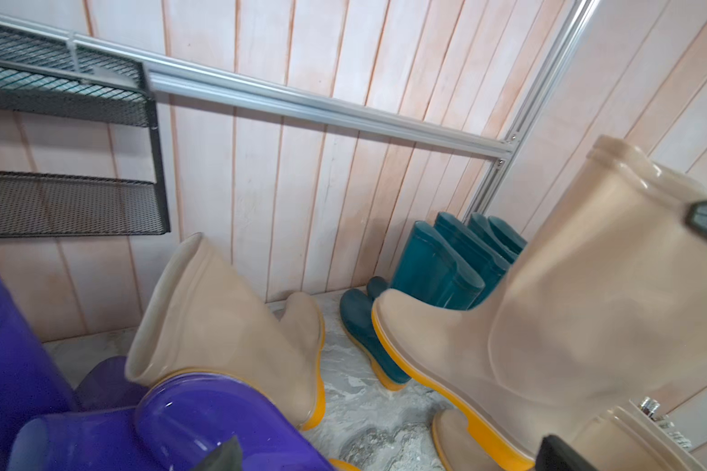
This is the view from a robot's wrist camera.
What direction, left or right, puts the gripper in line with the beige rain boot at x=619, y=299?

right

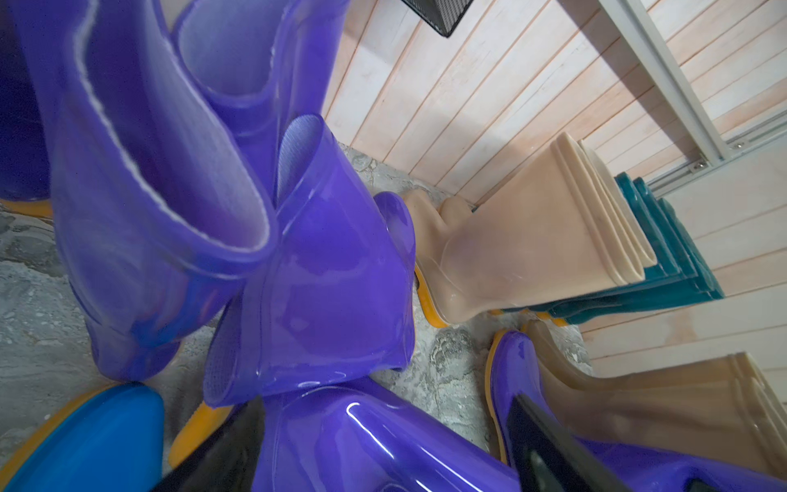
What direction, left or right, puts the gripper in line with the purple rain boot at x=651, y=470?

right

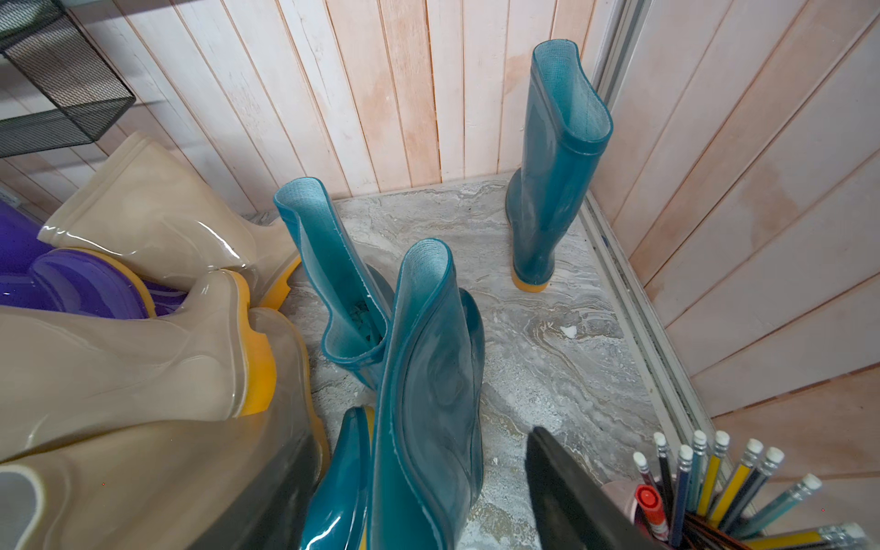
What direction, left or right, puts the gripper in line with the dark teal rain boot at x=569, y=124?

right

